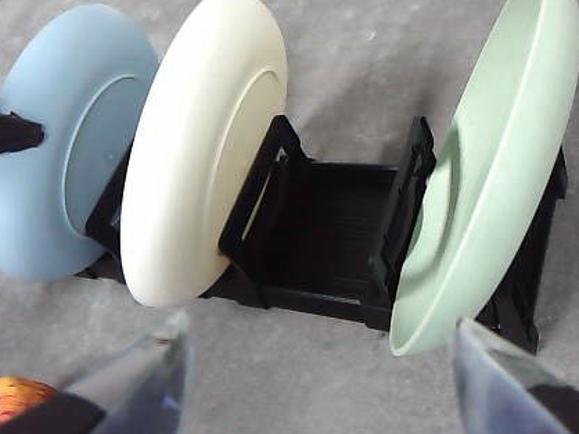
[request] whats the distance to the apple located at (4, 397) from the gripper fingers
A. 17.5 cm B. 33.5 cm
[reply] B
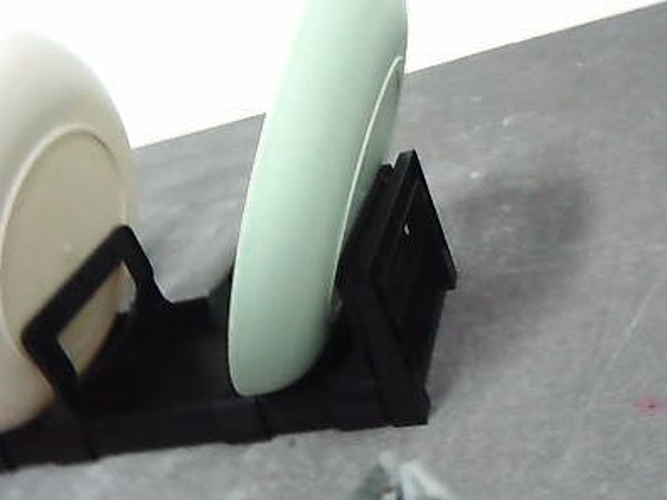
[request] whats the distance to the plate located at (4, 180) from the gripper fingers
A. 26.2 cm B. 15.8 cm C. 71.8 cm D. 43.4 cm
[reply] A
